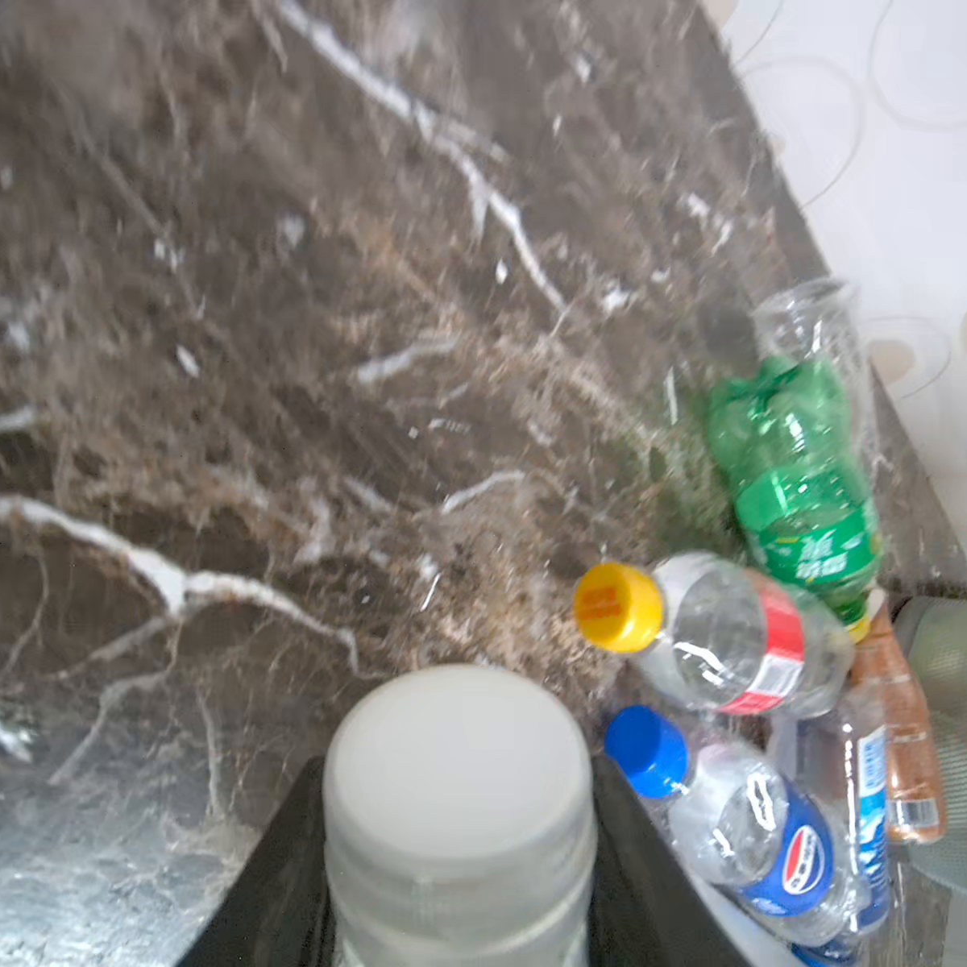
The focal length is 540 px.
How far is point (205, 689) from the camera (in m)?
0.151
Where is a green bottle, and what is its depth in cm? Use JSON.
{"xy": [782, 445], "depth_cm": 25.5}
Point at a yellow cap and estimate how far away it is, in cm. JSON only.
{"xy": [616, 592], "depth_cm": 19.6}
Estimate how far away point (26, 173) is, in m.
0.129
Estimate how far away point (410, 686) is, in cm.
8.7
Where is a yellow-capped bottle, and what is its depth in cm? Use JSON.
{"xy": [733, 642], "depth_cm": 20.7}
